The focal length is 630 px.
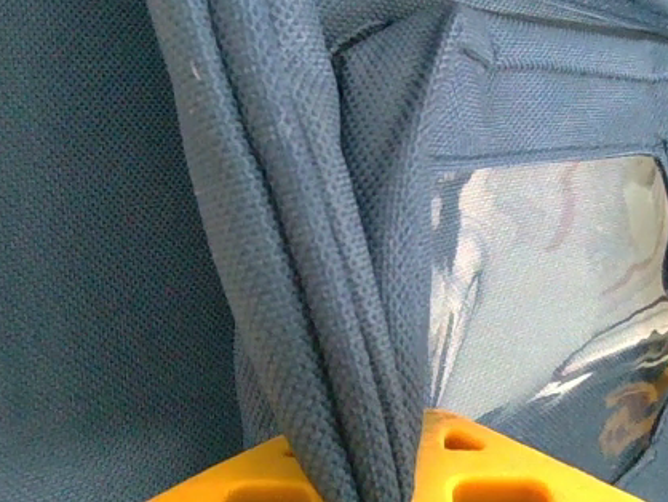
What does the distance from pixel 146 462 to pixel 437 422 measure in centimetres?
6.8

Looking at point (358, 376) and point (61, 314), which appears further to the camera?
point (61, 314)

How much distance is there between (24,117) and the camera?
0.363 ft

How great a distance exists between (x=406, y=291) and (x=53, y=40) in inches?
3.02

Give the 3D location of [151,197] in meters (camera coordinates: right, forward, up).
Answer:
(-0.034, 0.118, 0.010)

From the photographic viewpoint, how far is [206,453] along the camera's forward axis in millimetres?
130

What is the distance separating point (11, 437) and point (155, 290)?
37 mm

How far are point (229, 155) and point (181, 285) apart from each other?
0.060m

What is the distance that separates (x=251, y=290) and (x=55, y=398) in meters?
0.069

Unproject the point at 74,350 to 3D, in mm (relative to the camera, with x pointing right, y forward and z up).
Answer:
(-48, 119, -18)

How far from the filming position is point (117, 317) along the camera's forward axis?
4.72 inches

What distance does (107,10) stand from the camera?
110mm

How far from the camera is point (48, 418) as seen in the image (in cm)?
12.0

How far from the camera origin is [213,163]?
2.68 inches

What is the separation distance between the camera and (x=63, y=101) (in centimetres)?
11.1

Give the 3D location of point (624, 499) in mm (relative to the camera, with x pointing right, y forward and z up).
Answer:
(31, 66, -26)

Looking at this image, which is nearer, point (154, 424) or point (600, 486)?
point (600, 486)

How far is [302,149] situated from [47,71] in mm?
65

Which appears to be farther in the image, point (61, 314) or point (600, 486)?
point (61, 314)

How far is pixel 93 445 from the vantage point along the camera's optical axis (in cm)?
12.3

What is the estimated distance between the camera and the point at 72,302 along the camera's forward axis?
0.117 meters
